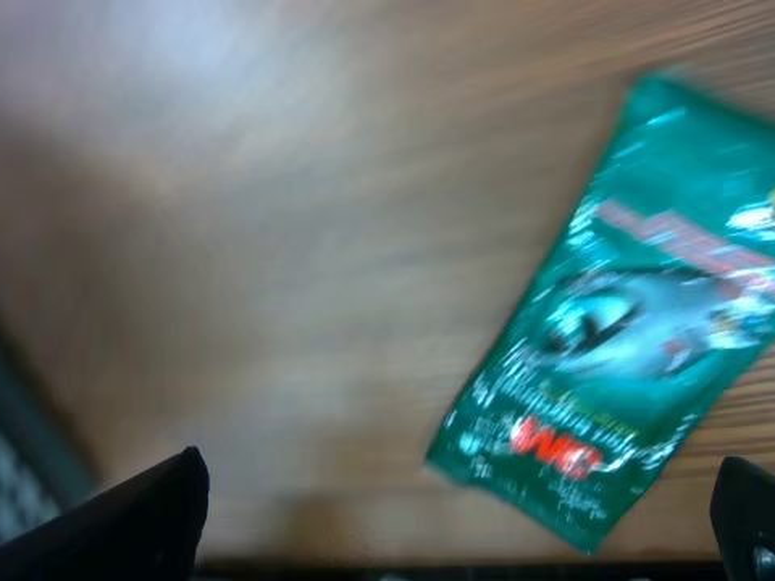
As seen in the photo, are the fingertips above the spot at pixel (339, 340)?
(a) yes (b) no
b
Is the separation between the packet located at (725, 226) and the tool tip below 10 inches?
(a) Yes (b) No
a
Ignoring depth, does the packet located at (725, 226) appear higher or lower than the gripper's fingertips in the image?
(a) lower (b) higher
b
